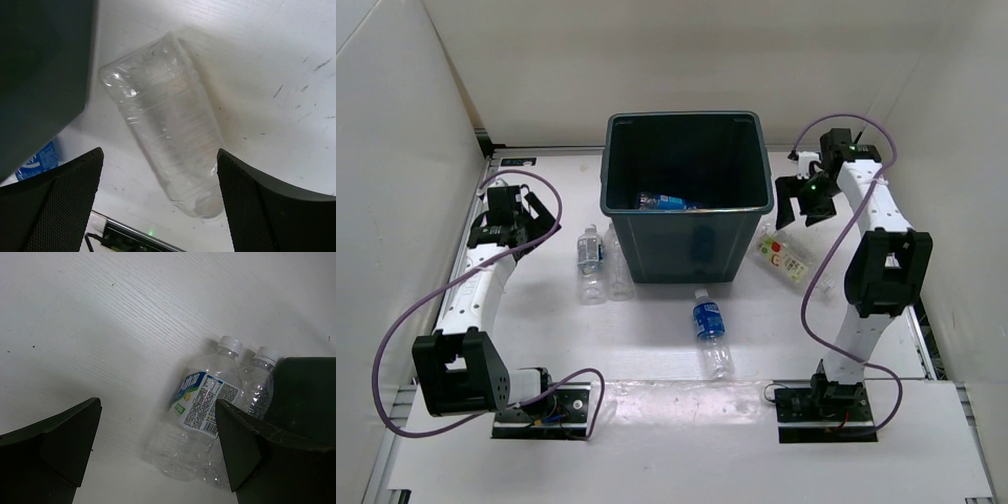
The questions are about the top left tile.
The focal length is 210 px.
Depth estimate for the blue label near [40, 159], please. (in m)
=> 0.323
Give the lateral move that would center the gripper on the blue label near [40, 159]. (in m) Count right as positive.
=> -0.197
